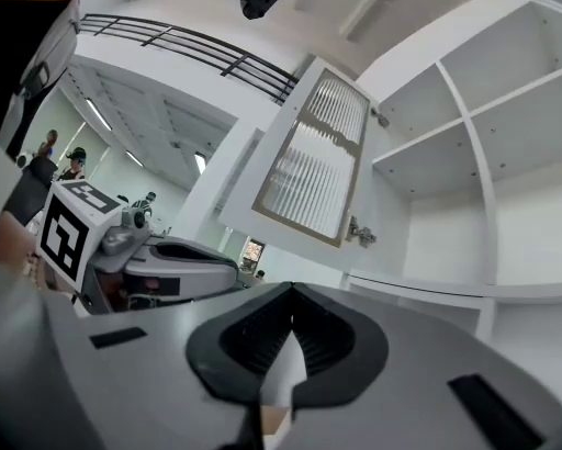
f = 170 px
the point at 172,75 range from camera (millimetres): 1240
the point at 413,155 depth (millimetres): 319
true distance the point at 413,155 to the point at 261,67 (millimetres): 2722
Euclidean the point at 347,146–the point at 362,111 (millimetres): 191
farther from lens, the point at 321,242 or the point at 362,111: point at 362,111
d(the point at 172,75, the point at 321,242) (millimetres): 2305
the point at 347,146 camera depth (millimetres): 395
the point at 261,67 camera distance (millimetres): 1837
